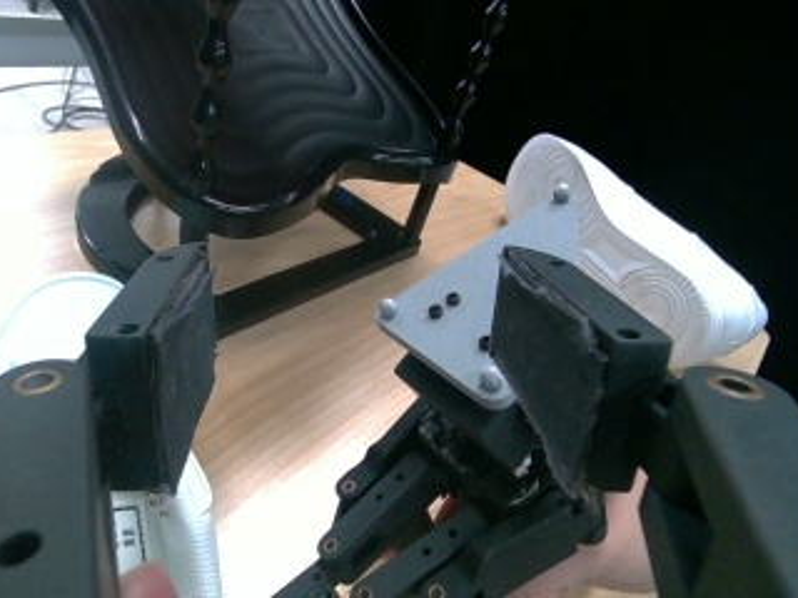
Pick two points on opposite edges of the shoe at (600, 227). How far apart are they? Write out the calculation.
Real span ≈ 26.3 cm
Opposite edges: (519, 156), (736, 346)
Apparent span = sqrt((736 - 519)^2 + (346 - 156)^2) = 288 px
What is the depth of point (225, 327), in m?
0.354
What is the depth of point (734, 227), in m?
0.792
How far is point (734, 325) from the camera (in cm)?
41.2
